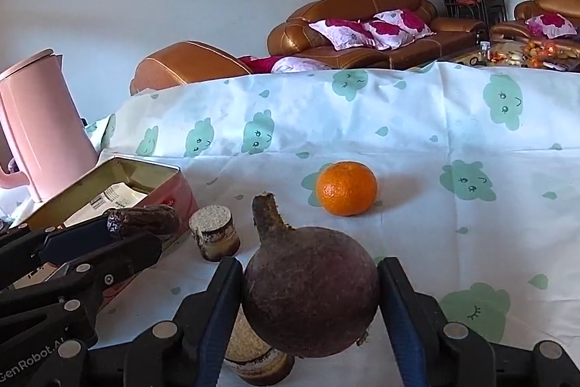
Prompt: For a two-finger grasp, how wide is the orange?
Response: 1.8 in.

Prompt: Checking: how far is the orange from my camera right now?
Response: 9.6 in.

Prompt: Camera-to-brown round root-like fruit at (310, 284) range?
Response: 3.7 in.

